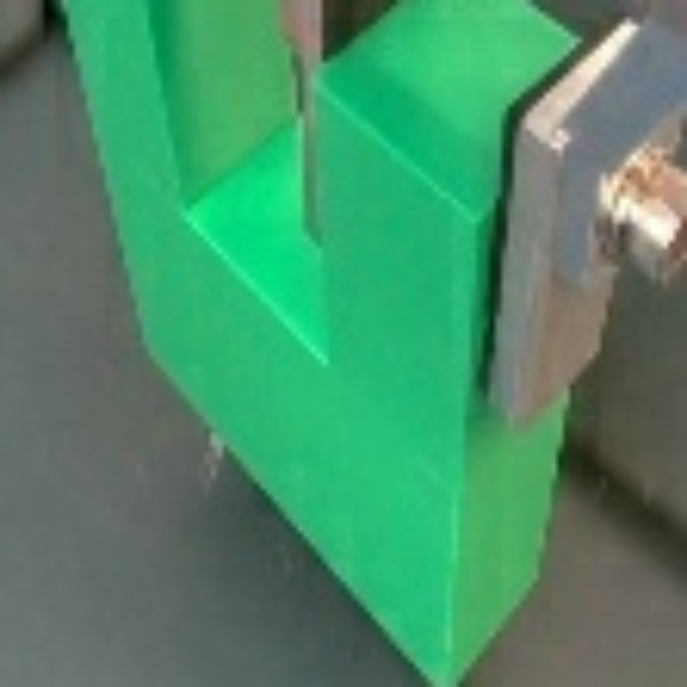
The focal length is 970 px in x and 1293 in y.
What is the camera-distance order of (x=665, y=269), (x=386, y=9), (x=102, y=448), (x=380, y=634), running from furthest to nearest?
(x=102, y=448) → (x=380, y=634) → (x=386, y=9) → (x=665, y=269)

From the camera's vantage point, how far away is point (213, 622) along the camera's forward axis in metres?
0.231

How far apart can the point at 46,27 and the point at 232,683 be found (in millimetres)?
206

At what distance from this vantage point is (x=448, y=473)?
160mm

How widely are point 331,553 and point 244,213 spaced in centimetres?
5.8

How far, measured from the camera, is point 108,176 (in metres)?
0.220

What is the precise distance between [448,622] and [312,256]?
0.059 m

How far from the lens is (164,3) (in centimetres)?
17.8

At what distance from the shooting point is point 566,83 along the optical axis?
4.86 inches

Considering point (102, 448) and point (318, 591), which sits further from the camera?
point (102, 448)

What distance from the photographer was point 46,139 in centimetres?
32.2

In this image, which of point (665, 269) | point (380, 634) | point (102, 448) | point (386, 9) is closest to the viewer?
point (665, 269)

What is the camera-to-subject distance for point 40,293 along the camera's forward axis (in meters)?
0.288

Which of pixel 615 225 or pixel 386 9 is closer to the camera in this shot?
pixel 615 225

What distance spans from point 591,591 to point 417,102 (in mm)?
126

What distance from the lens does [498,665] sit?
223 millimetres

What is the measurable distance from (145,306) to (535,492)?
10.3 cm

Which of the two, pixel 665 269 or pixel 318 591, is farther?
pixel 318 591

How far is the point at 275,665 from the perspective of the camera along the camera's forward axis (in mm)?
225

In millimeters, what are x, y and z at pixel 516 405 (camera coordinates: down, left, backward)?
(7, -26, -142)

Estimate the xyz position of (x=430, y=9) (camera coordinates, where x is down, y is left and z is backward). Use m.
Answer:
(-0.038, -0.013, -0.151)

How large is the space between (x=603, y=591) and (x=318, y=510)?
2.97 inches

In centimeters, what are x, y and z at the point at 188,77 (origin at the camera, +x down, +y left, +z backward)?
(-3.7, 2.9, -18.8)
